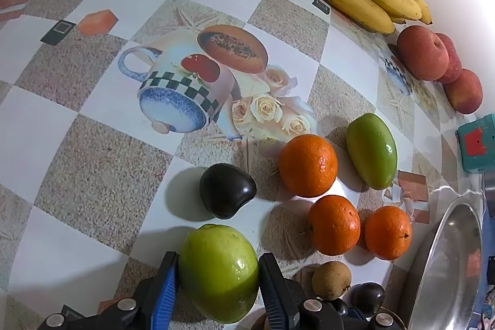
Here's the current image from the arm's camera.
What's smaller in real life, the large green fruit located at (217, 270) or the dark fruit located at (227, 187)? Answer: dark fruit
How far should the large green fruit located at (217, 270) move left/right, up/down and forward/back, in the camera's frame, to reach where the dark fruit located at (227, 187) is? [millimeters] No need to be exact. Answer: right by 5 / up by 35 / forward by 20
